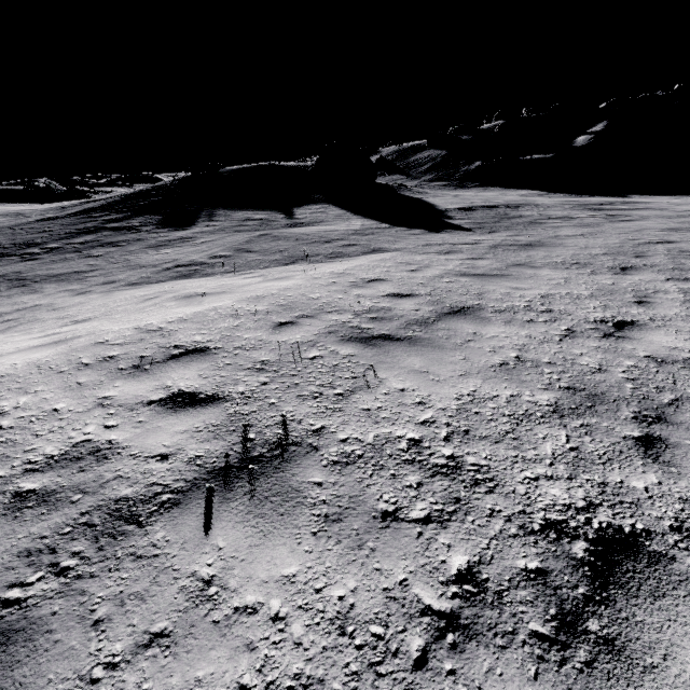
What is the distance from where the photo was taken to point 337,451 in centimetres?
262

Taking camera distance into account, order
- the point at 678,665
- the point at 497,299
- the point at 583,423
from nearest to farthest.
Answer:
the point at 678,665, the point at 583,423, the point at 497,299

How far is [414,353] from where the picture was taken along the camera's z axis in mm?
4223

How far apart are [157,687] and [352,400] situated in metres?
2.22

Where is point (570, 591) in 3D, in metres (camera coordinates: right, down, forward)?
(1.14, 1.24, 1.74)

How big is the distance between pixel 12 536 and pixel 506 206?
22.6 metres

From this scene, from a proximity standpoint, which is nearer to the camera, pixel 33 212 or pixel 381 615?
pixel 381 615

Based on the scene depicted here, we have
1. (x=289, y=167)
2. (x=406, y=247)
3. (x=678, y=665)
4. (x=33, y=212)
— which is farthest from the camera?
(x=33, y=212)

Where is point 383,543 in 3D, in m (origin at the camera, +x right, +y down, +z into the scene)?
(0.22, 1.12, 1.95)

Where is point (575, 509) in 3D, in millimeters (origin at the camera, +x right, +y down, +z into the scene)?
(1462, 1044, 2191)

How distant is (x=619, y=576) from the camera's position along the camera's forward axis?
71.4 inches

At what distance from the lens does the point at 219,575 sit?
1769 millimetres

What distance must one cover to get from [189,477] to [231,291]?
496 centimetres

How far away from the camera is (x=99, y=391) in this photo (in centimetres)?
333

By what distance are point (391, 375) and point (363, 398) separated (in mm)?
556

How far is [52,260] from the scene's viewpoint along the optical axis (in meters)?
14.6

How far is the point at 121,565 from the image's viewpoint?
1.80 metres

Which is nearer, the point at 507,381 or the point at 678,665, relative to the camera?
the point at 678,665

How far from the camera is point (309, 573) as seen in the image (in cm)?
179

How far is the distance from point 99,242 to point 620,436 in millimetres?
20694

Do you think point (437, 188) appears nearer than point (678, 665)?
No

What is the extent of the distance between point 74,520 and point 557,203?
26.0 metres

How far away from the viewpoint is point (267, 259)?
35.8ft
